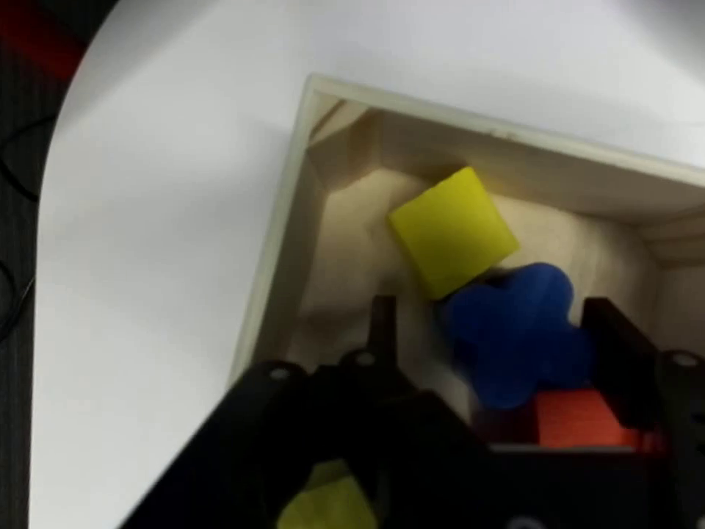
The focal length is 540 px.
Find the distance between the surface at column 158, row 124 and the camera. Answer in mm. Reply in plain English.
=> Estimated at 199 millimeters.
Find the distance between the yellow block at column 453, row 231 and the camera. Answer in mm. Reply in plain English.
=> Estimated at 158 millimeters.
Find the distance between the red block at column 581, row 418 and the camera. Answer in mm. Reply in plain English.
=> Estimated at 149 millimeters.
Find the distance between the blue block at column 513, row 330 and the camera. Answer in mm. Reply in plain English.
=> Estimated at 150 millimeters.
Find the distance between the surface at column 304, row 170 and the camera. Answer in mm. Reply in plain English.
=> Estimated at 138 millimeters.
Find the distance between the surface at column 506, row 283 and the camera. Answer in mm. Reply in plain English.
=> Estimated at 158 millimeters.
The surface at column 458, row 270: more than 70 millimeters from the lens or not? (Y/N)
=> Y.
